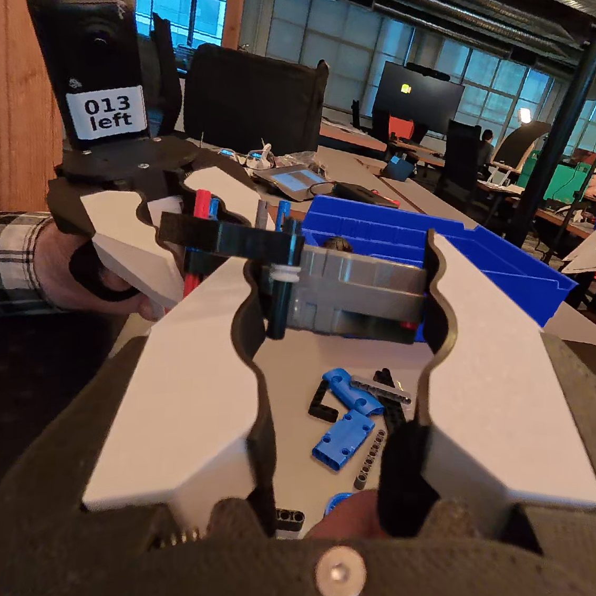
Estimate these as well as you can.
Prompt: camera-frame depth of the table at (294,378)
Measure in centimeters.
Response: The camera is 37 centimeters from the table at (294,378).

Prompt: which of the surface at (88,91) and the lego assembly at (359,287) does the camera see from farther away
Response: The surface at (88,91) is the more distant one.

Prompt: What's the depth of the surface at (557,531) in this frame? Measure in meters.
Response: Roughly 0.06 meters from the viewpoint.

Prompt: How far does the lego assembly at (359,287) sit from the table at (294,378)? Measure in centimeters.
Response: That's roughly 27 centimeters.

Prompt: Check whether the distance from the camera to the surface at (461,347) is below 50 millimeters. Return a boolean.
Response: false

